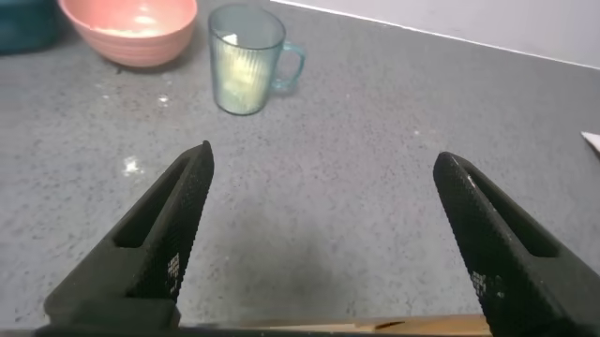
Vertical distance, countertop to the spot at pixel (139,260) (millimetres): 227
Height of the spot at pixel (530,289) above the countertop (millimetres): 245
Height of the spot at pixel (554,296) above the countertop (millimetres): 249
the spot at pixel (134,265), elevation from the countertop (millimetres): 227
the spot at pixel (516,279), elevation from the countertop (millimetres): 241
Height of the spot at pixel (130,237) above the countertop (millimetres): 221
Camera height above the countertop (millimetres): 301
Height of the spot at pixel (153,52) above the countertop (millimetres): 49
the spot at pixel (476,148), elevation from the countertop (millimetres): 0
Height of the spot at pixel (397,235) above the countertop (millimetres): 0
